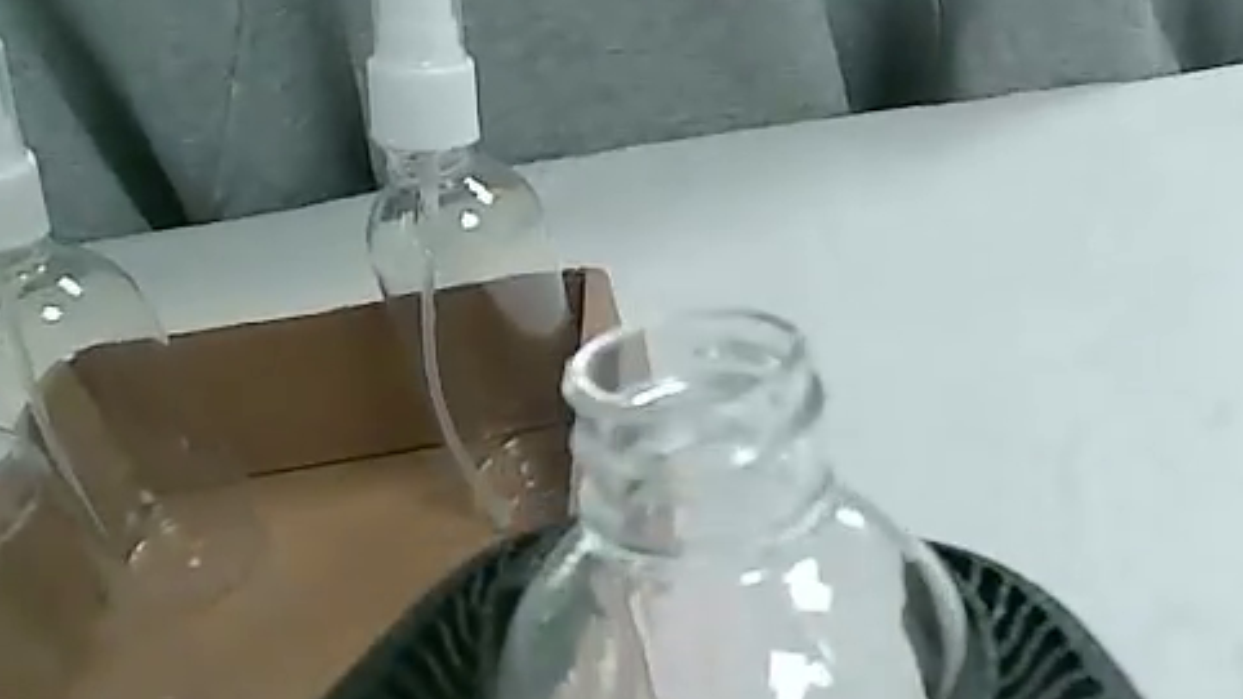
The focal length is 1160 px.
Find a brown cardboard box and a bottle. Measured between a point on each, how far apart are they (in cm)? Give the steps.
Brown cardboard box: pixel (318, 403), depth ≈ 36.2 cm
Bottle: pixel (462, 251), depth ≈ 28.5 cm
Difference in the image plane ≈ 7.4 cm
Depth difference = 36.2 - 28.5 = 7.7 cm
Straight-line distance = sqrt(difference in the image plane^2 + depth difference^2) = sqrt(7.4^2 + 7.7^2) = 10.7 cm
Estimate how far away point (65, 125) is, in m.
0.545
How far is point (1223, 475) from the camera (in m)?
0.316
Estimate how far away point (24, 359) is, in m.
0.282
